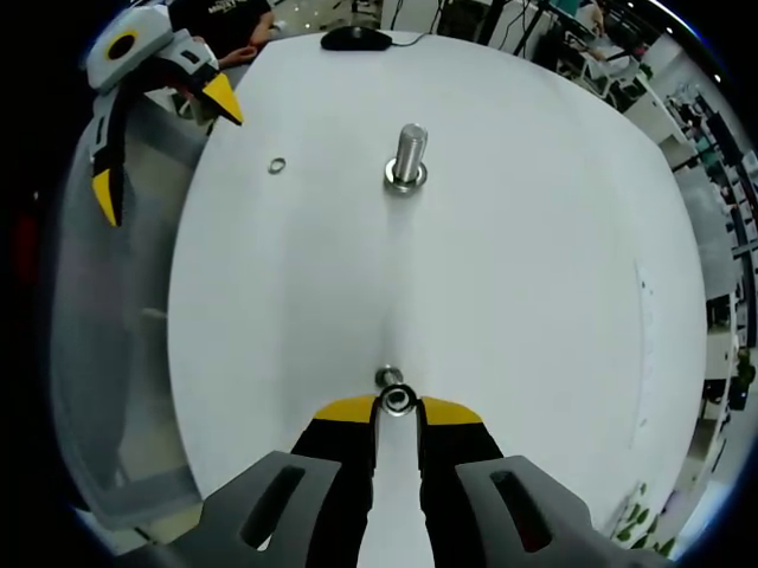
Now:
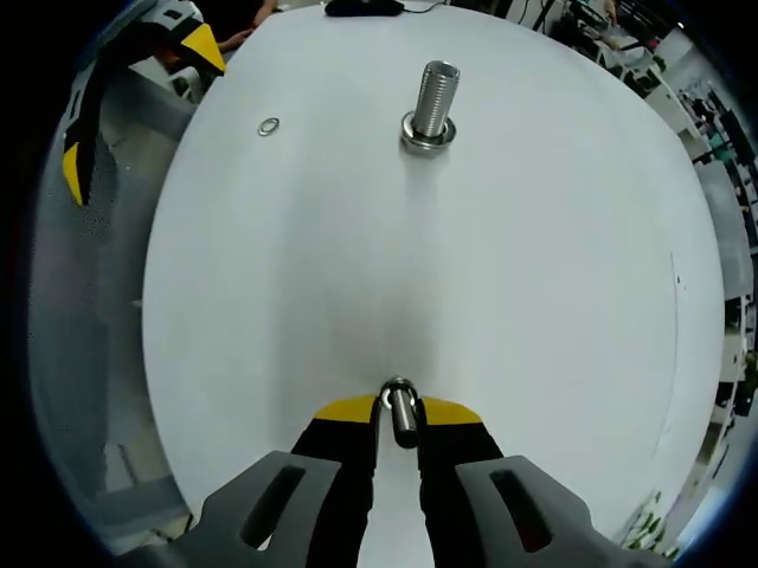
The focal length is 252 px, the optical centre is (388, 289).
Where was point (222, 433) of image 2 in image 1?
[237, 424]
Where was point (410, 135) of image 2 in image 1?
[390, 180]
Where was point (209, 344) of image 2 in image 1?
[228, 349]
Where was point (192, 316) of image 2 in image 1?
[213, 326]
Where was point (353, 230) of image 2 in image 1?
[347, 258]
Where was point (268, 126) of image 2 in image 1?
[276, 165]
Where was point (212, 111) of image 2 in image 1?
[221, 144]
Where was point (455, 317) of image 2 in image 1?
[426, 325]
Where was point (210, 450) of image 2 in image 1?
[224, 441]
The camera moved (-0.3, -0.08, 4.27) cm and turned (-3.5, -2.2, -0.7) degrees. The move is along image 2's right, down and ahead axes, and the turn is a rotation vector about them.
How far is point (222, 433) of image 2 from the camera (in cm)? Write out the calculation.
In image 1: (237, 424)
Lens distortion: too large to triangulate
Depth by eye ≈ 12.3 cm
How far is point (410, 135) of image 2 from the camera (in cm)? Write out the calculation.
In image 1: (390, 180)
Lens distortion: too large to triangulate
Depth by eye ≈ 13.5 cm
